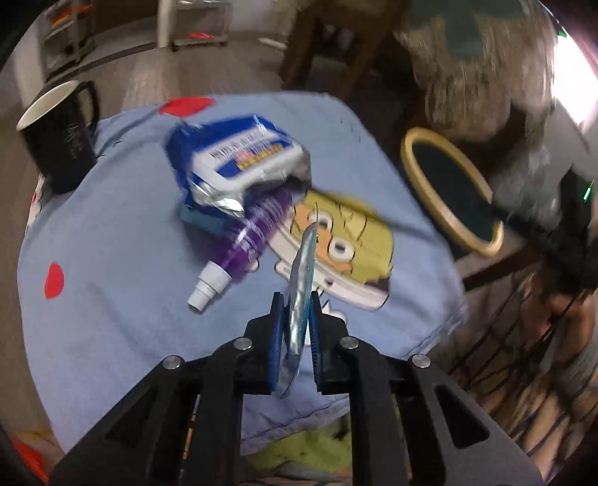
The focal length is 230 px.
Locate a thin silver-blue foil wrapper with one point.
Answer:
(302,288)

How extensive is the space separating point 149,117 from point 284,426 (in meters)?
0.38

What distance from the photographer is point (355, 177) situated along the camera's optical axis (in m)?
0.28

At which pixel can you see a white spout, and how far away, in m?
[210, 285], 0.169 m

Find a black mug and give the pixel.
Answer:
(60, 135)

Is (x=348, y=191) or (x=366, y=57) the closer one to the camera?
(x=348, y=191)

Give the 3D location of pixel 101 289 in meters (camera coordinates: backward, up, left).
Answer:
(-0.145, -0.039, 0.171)

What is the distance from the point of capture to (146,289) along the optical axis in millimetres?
161

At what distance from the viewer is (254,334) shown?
8.4 cm

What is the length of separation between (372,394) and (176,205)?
0.729ft

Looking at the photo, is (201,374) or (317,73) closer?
(201,374)

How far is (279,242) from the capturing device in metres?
0.22

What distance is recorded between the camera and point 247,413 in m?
0.14

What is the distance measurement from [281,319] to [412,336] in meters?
0.18

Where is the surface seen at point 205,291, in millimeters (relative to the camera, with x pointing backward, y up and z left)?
(-168, -37, 71)

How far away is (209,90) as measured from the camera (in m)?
0.69

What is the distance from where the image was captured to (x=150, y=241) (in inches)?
7.09

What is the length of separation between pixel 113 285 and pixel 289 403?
176mm

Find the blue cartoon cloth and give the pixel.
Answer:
[111, 299]

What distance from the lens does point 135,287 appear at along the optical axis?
158mm

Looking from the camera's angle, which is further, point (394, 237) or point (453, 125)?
point (453, 125)
